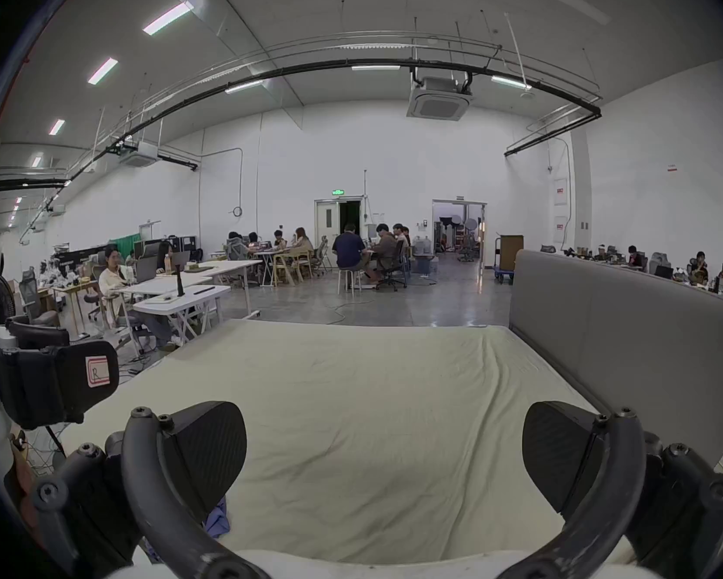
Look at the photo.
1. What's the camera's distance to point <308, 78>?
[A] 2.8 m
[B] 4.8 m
B
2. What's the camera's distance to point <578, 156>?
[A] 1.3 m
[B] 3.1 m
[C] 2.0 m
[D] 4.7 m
D
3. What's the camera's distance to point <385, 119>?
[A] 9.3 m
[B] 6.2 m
B
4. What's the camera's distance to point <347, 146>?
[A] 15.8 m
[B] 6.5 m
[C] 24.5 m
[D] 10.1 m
B
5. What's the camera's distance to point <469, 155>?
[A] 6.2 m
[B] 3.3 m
A
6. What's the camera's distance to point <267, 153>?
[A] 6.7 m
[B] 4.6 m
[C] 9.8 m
A
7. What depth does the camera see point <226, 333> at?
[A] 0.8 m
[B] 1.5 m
B
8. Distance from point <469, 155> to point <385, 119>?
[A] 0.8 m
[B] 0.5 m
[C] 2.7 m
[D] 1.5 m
C
